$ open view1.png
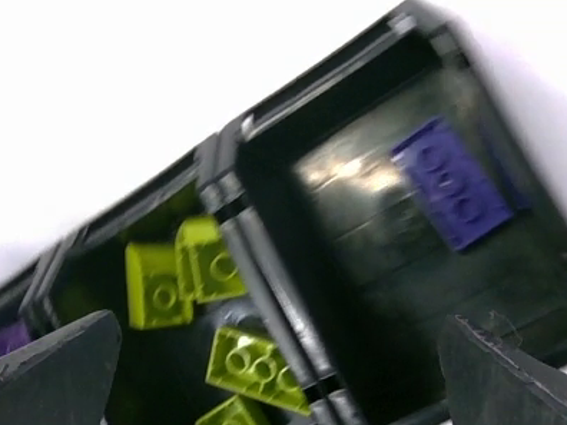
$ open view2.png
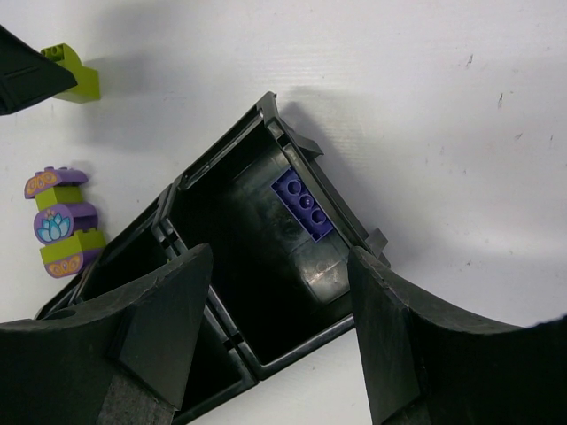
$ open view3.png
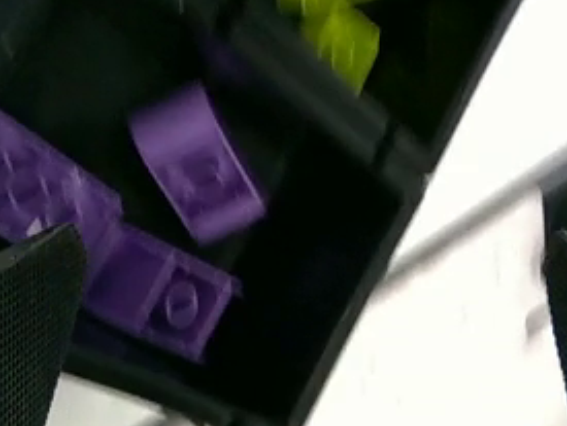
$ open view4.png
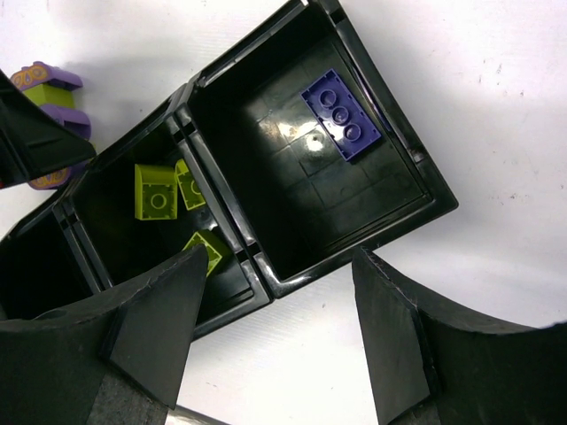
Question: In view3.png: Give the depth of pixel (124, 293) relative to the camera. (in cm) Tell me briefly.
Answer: Its depth is about 32cm.

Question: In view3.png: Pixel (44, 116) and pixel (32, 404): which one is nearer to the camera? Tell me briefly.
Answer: Pixel (32, 404) is closer.

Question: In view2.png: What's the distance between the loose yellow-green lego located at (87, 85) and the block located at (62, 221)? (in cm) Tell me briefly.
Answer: My estimate is 15cm.

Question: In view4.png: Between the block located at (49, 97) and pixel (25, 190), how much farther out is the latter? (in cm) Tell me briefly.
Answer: Around 5cm, I think.

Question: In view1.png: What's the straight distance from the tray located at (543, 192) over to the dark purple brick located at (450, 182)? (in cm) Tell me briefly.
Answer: 8cm or so.

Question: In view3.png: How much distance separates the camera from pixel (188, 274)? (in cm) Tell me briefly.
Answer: About 33cm.

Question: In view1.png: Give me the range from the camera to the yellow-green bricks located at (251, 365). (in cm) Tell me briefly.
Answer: That's 31cm.

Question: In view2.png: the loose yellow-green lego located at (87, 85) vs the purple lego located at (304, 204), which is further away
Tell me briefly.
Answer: I think the loose yellow-green lego.

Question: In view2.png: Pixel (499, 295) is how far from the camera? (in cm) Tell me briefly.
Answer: Maybe 26cm.

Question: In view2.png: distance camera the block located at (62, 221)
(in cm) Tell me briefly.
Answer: That's 37cm.

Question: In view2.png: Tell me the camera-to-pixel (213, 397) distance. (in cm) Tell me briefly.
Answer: Close to 26cm.

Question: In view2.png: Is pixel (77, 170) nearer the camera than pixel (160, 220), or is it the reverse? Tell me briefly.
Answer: It looks like pixel (160, 220) is nearer.

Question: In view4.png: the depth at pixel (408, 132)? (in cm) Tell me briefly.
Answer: Approximately 18cm.

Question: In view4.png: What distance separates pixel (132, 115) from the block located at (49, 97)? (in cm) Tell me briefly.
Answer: Close to 8cm.

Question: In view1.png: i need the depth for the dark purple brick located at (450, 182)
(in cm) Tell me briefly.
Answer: Its depth is about 29cm.

